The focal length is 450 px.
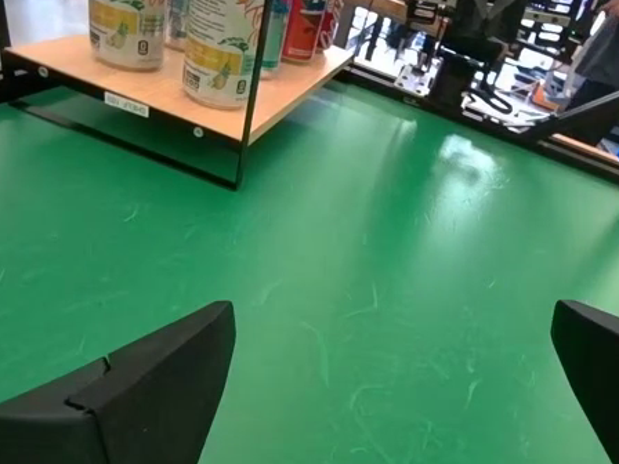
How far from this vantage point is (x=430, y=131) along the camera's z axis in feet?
2.064

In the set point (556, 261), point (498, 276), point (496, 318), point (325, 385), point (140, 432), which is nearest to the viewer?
point (140, 432)

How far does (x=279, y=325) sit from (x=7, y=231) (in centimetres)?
17.3

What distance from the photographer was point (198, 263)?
0.303m

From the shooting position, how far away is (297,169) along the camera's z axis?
1.447 feet

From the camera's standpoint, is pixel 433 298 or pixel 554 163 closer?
pixel 433 298

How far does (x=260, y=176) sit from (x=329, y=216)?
0.250ft

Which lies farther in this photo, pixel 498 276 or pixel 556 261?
pixel 556 261

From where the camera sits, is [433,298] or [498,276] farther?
[498,276]

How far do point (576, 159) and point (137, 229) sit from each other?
0.657 metres

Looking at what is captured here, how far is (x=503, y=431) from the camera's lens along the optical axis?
242 mm

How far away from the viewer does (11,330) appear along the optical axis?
0.233m

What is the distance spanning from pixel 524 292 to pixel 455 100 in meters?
0.419

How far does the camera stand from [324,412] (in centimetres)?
23.0

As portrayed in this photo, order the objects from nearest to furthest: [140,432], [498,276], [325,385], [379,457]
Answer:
[140,432] < [379,457] < [325,385] < [498,276]

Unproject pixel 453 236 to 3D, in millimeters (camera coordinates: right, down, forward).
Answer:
(136, 5, 408)

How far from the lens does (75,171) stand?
35.1 centimetres

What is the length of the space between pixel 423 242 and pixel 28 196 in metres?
0.297

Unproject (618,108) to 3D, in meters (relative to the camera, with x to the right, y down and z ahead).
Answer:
(0.467, -0.188, 0.634)

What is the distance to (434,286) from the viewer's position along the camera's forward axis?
339 millimetres

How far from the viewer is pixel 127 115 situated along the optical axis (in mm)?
440

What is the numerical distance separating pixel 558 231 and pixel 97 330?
45.5 centimetres

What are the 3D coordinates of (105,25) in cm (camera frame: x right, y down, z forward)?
(-16.3, -16.6, 38.1)
